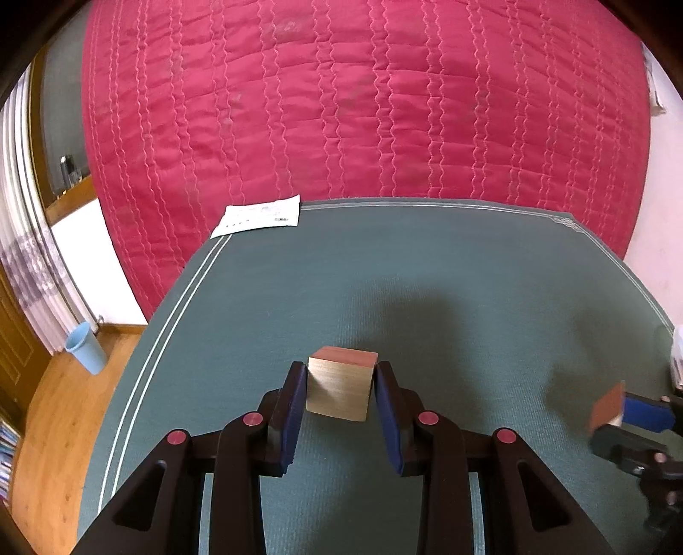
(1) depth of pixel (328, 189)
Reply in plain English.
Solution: About 48 cm from the camera.
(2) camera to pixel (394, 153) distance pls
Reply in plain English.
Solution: Somewhere near 44 cm.
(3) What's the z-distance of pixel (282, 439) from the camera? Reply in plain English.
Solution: Estimated at 7 cm.
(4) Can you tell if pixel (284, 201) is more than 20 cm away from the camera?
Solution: yes
